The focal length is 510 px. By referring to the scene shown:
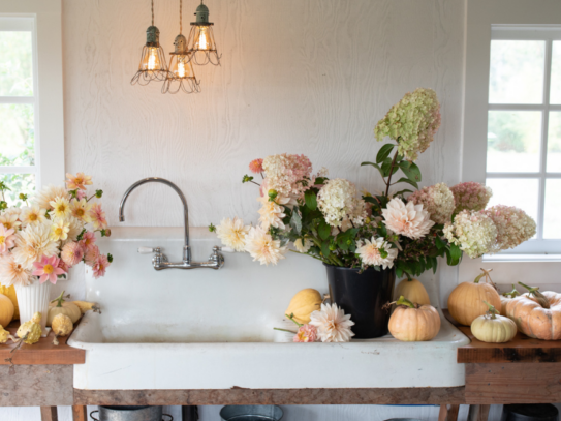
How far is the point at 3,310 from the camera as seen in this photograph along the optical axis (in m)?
1.77

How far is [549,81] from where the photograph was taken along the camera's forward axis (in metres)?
2.13

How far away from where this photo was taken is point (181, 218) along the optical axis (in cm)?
208

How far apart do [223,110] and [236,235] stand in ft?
1.88

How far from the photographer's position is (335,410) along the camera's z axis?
2168mm

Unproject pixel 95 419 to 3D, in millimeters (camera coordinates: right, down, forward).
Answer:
(-692, 780, 1935)

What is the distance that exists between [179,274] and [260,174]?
0.51 m

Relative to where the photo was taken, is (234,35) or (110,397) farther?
(234,35)

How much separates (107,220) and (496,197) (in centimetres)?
161

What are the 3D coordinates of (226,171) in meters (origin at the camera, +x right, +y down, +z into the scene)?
(-0.22, -0.16, 2.06)

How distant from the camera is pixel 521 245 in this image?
2.18 metres

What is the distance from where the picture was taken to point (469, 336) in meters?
1.76

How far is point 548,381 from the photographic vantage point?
5.44 feet

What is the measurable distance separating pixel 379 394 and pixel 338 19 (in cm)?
139

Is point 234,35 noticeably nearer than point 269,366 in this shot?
No

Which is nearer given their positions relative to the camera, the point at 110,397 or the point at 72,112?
the point at 110,397

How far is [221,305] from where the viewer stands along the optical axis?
2.02 m

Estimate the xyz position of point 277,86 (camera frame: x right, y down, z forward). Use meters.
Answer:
(-0.01, -0.49, 2.03)

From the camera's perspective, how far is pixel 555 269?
2.11m

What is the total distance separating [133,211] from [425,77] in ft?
4.22

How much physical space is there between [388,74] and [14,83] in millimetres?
1509
